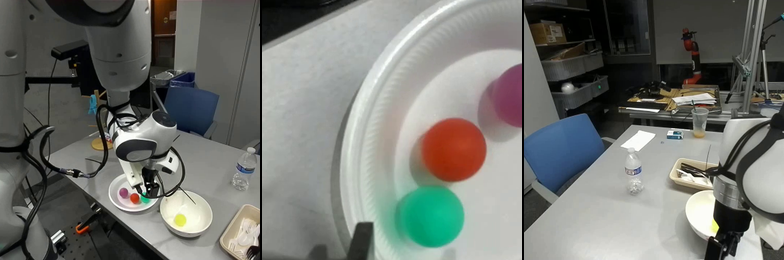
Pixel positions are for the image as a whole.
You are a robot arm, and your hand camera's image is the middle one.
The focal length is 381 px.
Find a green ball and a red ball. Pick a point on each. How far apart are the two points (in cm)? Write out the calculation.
Green ball: at (432, 216), depth ≈ 22.5 cm
Red ball: at (454, 150), depth ≈ 22.3 cm
Gap across the image ≈ 4.1 cm
Depth gap = 22.5 - 22.3 = 0.2 cm
Distance = √(gap across the image² + depth gap²) = √(4.1² + 0.2²) = 4.1 cm
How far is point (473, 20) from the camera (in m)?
0.22
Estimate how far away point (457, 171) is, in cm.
22.9
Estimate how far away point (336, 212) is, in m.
0.25
